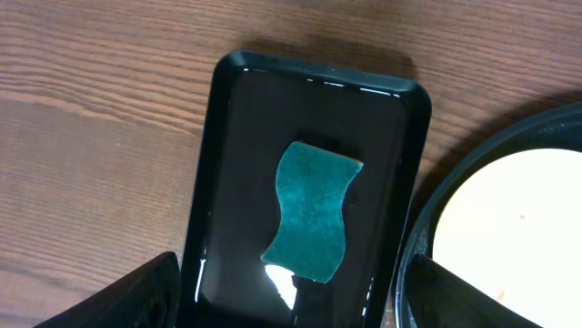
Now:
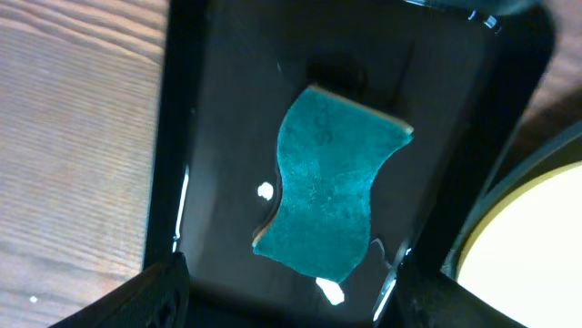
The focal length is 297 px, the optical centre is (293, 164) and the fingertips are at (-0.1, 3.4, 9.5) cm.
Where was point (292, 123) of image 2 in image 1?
[284, 164]
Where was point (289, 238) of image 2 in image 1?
[287, 248]
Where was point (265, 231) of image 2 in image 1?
[270, 244]
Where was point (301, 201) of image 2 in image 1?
[294, 219]
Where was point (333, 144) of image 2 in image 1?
[311, 175]
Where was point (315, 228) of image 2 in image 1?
[304, 238]
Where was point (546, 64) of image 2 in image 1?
[430, 118]
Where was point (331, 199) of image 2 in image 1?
[314, 214]
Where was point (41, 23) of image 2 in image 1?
[121, 114]
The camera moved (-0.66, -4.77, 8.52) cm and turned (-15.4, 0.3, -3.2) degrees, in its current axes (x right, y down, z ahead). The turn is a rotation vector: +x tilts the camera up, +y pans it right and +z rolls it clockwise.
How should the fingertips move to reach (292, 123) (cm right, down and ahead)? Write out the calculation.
Same point in image 1: (284, 164)
Lens distortion: small
Without the rotation = (284, 164) rotated by (15.4, -0.3, 3.2) degrees = (284, 82)
Parallax in y = 82 − 123 = -41 px
Pixels from centre = 82 − 164 = -82 px
Depth = (focal length × move down − pixels from centre × move ahead) ÷ parallax = (297 × (-4.77) − (-82) × 8.52) ÷ (-41) = (-1416.69 − (-698.64)) ÷ (-41) = -718.05 ÷ (-41) = 17.5 cm
Right of the camera = (x − centre x) × depth ÷ focal length = (292 − 293) × 17.5 ÷ 297 = -0.1 cm
Down from the camera = (y − centre y) × depth ÷ focal length = (123 − 164) × 17.5 ÷ 297 = -2.4 cm
From the fingertips = (right, down, depth) − fingertips = (-0.1, -2.4, 17.5) − (-0.1, 3.4, 9.5) = (0.0, -5.8, 8.0) cm
Between the fingers? no
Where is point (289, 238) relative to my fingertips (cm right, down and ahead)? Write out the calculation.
Same point in image 1: (287, 248)
Lens distortion: small
Without the rotation = (287, 248) rotated by (15.4, -0.3, 3.2) degrees = (283, 166)
Parallax in y = 166 − 238 = -72 px
Pixels from centre = 166 − 164 = 2 px
Depth = (focal length × move down − pixels from centre × move ahead) ÷ parallax = (297 × (-4.77) − 2 × 8.52) ÷ (-72) = (-1416.69 − 17.04) ÷ (-72) = -1433.73 ÷ (-72) = 19.9 cm
Right of the camera = (x − centre x) × depth ÷ focal length = (289 − 293) × 19.9 ÷ 297 = -0.3 cm
Down from the camera = (y − centre y) × depth ÷ focal length = (238 − 164) × 19.9 ÷ 297 = 5.0 cm
From the fingertips = (right, down, depth) − fingertips = (-0.3, 5.0, 19.9) − (-0.1, 3.4, 9.5) = (-0.2, 1.6, 10.4) cm
Between the fingers? no
